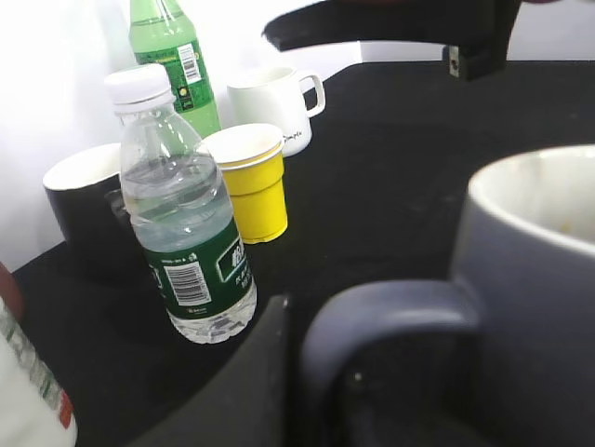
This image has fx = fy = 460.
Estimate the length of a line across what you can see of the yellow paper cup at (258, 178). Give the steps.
Physical size ≈ 10.4 cm
Opposite edges: (238, 125), (280, 234)
Size in pixels = √((280 − 238)² + (234 − 125)²) = 117 px
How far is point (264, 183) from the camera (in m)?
0.364
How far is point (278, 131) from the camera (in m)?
0.378
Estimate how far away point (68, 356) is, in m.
0.306
